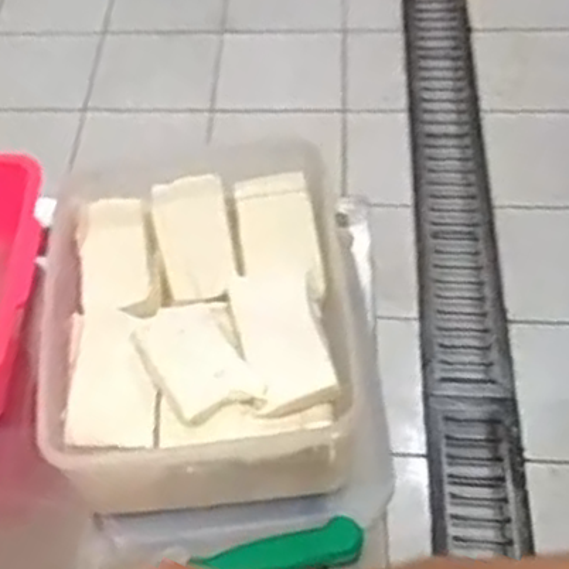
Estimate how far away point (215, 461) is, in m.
0.696
